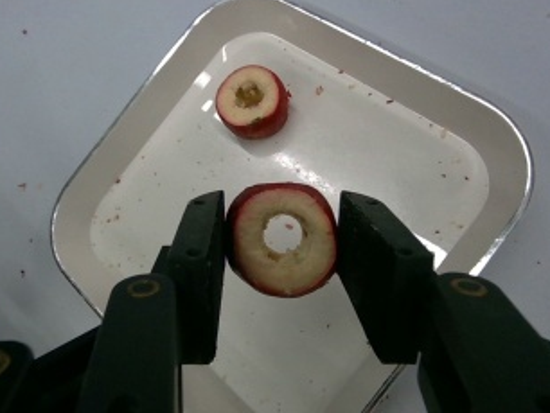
In the real world, how wide is the cored fruit slice at (284, 273)? Report lengths in millimeters. 22
Is the tray or the cored fruit slice at (284, 273) the nearer one? cored fruit slice
